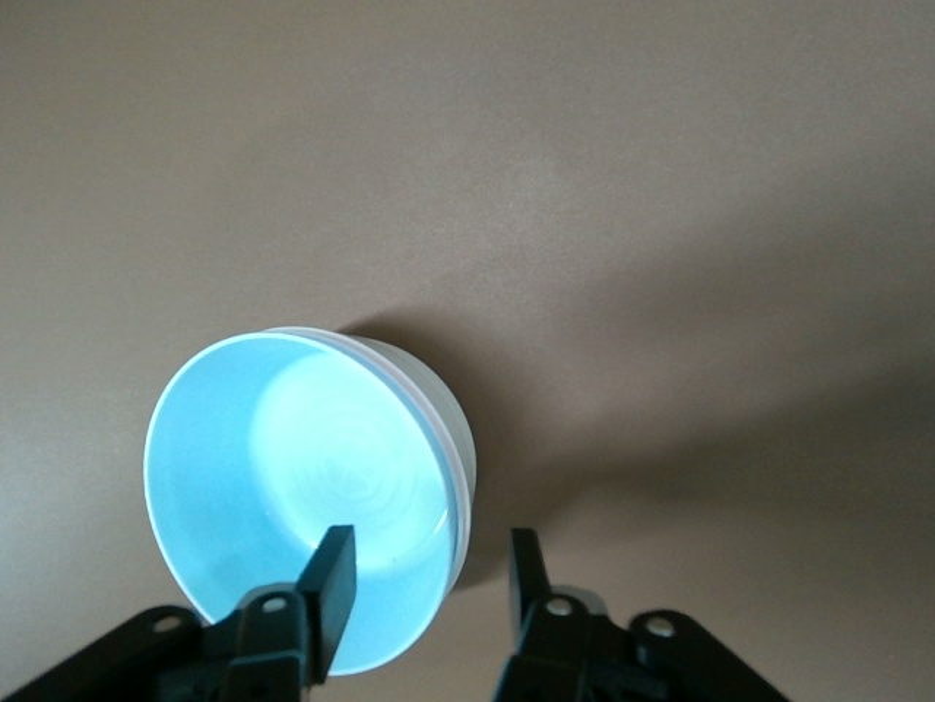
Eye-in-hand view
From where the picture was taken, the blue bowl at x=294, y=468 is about 24.1 centimetres away.
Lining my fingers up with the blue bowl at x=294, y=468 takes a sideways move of 6.4 centimetres to the left.
